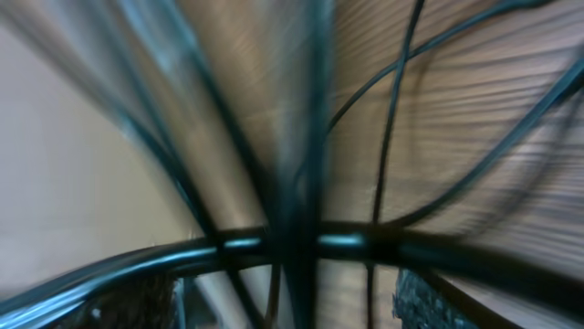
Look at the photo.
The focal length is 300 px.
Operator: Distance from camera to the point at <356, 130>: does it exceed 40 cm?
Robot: no
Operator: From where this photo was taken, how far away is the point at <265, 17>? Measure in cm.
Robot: 35.4 cm or so.
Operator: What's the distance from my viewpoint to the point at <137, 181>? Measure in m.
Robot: Its depth is about 0.761 m.
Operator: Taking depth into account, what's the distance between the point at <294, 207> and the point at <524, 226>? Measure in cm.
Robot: Close to 20.7 cm.
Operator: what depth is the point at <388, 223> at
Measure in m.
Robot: 0.215 m.
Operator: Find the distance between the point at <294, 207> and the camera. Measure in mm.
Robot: Roughly 317 mm from the viewpoint.
